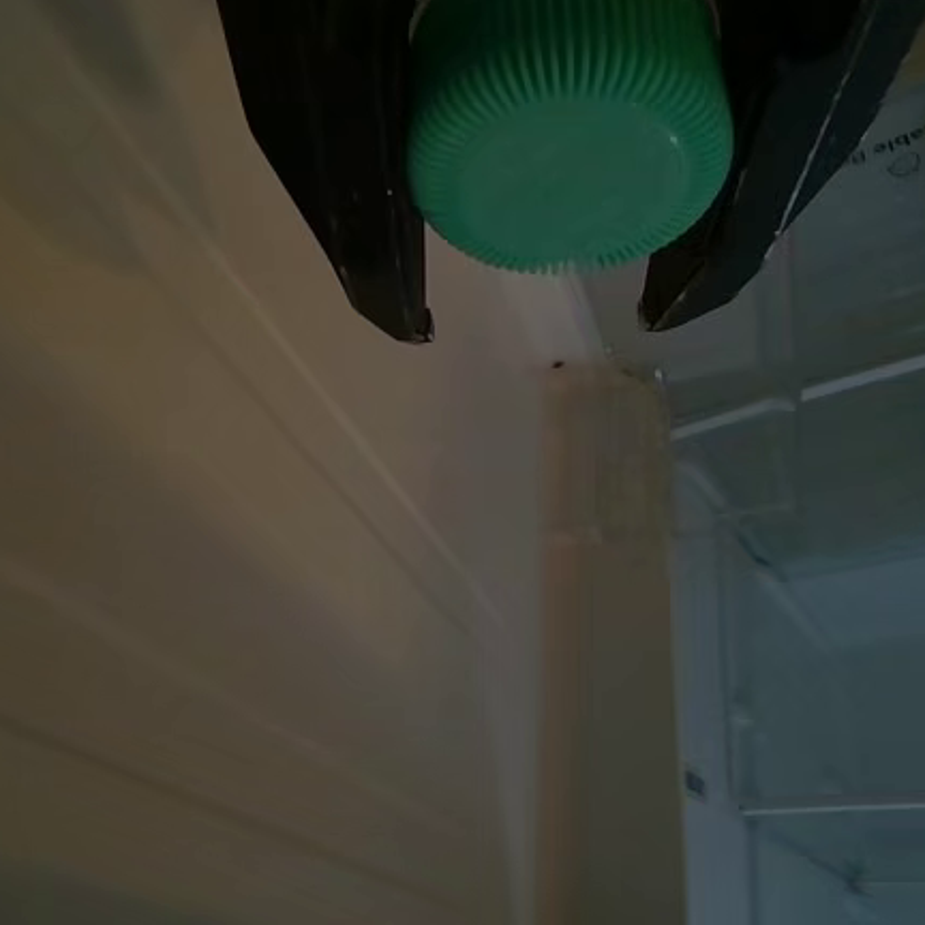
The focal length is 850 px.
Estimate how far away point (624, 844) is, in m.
0.327
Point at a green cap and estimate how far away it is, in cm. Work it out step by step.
Pixel: (570, 101)
Endpoints: (412, 96), (724, 96)
Span in the image = 724 - 412 = 312 px
Real span: about 2.6 cm
Depth = focal length * real span / span in the image = 850 * 2.6 / 312 = 7.1 cm
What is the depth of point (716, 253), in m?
0.085
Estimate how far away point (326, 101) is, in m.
0.069
